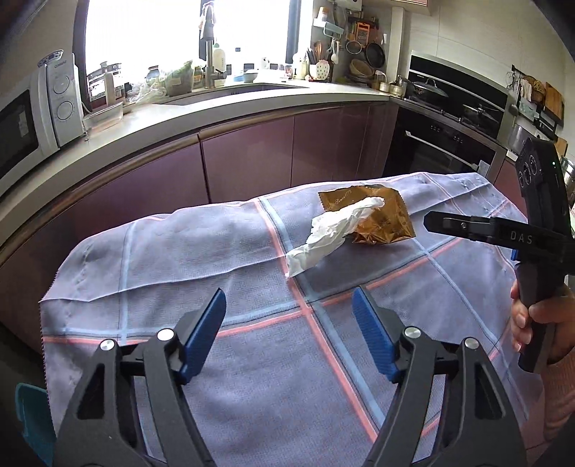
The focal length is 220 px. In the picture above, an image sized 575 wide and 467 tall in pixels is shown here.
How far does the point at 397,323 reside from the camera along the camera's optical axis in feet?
0.277

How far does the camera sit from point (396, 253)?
0.780ft

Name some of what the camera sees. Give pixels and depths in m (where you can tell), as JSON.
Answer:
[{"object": "checked tablecloth", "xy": [179, 251], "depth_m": 0.203}, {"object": "brown-gold foil wrapper", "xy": [383, 219], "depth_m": 0.243}, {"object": "crumpled white tissue", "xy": [330, 234], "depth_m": 0.193}, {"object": "teal bin", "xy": [31, 412]}, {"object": "table run maroon cabinets", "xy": [244, 158], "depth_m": 0.583}, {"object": "black oven", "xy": [442, 147], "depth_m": 1.174}]

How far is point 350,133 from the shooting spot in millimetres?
1028

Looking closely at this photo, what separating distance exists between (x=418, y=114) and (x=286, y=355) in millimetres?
1607

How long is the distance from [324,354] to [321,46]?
1765mm

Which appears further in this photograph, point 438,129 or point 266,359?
point 438,129

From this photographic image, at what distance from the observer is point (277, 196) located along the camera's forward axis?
0.948 feet

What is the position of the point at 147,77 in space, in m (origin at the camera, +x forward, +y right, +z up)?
(0.619, -0.609, 0.660)

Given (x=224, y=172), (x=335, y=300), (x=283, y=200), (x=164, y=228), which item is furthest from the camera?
(x=224, y=172)

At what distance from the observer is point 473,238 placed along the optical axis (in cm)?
13.3

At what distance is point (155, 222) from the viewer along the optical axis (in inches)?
8.95

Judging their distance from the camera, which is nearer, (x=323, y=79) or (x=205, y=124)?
(x=205, y=124)

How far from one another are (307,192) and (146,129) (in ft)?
1.114

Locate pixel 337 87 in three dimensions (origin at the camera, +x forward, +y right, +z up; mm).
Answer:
(1048, 268, 826)

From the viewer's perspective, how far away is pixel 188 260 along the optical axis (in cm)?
19.9

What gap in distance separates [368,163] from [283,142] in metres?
1.002

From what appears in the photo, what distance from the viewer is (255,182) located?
66.8 cm
